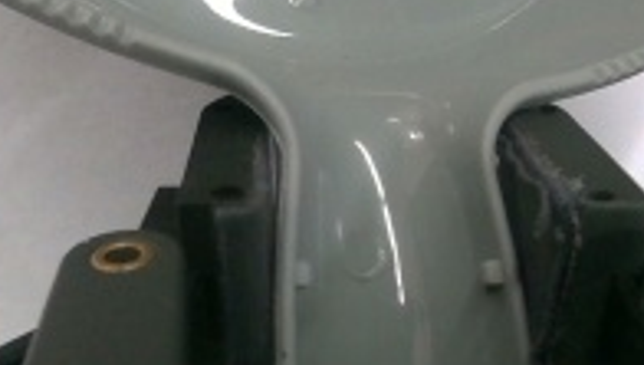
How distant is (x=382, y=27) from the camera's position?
0.124 m

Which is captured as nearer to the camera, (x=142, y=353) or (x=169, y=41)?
(x=142, y=353)

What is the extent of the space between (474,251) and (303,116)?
0.029 meters

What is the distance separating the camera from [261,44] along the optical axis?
0.118 metres

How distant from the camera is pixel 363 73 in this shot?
0.357ft

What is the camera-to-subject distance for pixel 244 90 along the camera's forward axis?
95 millimetres

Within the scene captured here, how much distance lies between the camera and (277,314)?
0.083m

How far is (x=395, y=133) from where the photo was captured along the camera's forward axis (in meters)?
0.097

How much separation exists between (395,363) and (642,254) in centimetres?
3.1

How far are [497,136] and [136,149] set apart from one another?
0.100 meters

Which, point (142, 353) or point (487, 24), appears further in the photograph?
point (487, 24)

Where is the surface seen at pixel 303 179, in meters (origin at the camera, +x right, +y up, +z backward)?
(-0.002, 0.000, -0.093)

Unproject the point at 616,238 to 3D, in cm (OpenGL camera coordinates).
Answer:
(3.2, -0.6, -7.8)

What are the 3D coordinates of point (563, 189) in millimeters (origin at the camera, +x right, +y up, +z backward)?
(28, -1, -82)

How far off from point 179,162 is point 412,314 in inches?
3.90

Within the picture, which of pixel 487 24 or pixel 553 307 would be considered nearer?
pixel 553 307

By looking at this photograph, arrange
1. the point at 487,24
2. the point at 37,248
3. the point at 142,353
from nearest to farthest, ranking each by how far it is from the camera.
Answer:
the point at 142,353, the point at 487,24, the point at 37,248

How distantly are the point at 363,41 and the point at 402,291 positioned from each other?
5.1cm

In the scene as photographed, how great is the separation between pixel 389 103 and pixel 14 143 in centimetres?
10.4

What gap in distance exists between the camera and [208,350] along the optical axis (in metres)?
0.082

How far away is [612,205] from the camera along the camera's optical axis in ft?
0.253

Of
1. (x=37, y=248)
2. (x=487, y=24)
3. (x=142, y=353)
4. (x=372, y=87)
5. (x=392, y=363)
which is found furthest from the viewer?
(x=37, y=248)

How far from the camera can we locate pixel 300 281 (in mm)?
87
